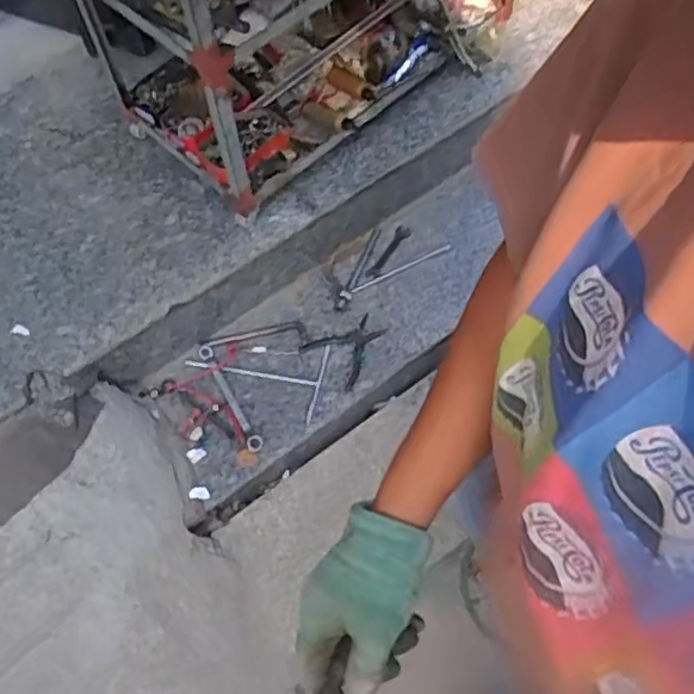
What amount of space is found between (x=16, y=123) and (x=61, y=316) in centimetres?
51.2

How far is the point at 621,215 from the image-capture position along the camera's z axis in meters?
0.301

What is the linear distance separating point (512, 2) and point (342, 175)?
49.3 centimetres

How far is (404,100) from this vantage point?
4.684ft

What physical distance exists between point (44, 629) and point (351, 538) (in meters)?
0.921

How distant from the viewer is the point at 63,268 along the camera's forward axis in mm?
1389

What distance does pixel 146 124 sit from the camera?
1.437 metres

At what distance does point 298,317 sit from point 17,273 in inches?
21.44

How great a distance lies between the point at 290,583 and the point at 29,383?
587mm

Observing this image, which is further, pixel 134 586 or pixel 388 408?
pixel 388 408

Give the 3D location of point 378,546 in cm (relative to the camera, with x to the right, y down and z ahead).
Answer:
(2.1, 13.1, 47.5)

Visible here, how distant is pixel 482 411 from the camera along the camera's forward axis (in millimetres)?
493

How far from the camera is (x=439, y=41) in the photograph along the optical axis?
4.663 ft

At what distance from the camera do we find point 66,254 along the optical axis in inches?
55.21

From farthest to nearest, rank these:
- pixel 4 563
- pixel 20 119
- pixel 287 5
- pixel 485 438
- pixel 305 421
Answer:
pixel 20 119, pixel 305 421, pixel 4 563, pixel 287 5, pixel 485 438

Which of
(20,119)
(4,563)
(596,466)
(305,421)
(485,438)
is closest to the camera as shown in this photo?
(596,466)

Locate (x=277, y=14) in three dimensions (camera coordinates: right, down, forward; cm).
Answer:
(-10.4, -49.6, 108.1)

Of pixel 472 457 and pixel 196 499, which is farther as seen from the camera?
pixel 196 499

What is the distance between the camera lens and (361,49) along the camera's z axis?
1.400 meters

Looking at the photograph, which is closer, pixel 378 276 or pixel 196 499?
pixel 196 499

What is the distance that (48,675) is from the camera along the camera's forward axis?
45.41 inches

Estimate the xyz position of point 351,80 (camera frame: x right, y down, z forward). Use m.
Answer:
(0.008, -0.527, 1.433)

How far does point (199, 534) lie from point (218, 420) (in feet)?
0.715
